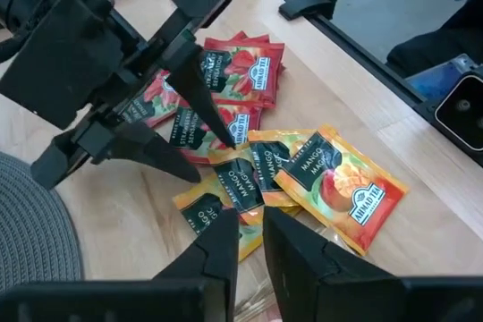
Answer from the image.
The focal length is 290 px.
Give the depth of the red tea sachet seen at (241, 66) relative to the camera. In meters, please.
0.268 metres.
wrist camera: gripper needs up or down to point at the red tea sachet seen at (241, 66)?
Up.
